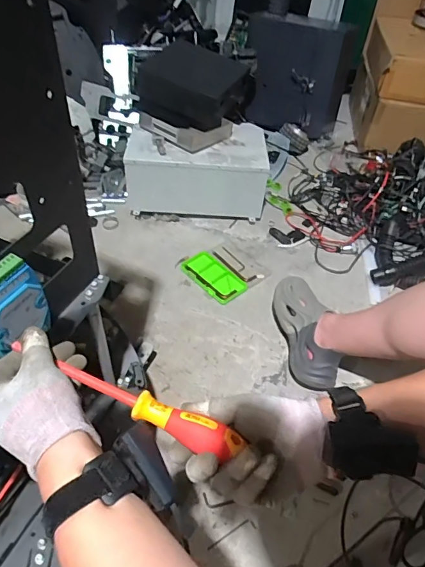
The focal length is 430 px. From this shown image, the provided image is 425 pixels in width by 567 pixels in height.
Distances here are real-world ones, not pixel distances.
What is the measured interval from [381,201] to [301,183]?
0.954 ft

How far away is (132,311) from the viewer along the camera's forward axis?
1.12 metres

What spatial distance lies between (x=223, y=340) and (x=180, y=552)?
762mm

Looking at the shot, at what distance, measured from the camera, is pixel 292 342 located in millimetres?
1021

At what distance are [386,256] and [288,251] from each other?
28.3 centimetres

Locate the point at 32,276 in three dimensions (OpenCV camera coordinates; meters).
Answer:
(-0.180, -0.007, 0.429)

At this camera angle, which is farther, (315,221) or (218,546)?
(315,221)

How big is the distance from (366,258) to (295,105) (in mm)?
743

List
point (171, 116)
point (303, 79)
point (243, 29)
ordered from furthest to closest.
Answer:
1. point (243, 29)
2. point (303, 79)
3. point (171, 116)

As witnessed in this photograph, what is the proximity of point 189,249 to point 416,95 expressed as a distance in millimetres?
1017

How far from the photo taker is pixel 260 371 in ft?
3.33

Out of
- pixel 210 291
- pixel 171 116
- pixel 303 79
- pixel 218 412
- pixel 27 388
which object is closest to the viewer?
pixel 27 388

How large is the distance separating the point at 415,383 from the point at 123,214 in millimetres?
1139

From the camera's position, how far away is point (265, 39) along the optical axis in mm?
1504

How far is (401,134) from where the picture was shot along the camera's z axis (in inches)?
63.42

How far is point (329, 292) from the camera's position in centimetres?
118.7

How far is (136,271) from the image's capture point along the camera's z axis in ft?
3.99

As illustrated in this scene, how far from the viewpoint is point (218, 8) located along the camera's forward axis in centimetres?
233.3

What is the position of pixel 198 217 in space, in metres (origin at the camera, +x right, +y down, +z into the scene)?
(-0.044, -0.214, 1.379)

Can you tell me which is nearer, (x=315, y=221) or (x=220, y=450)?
(x=220, y=450)

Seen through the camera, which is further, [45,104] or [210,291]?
[210,291]

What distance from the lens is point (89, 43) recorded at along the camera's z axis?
1.43 m

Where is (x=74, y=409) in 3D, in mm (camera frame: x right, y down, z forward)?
(-113, 103, 355)
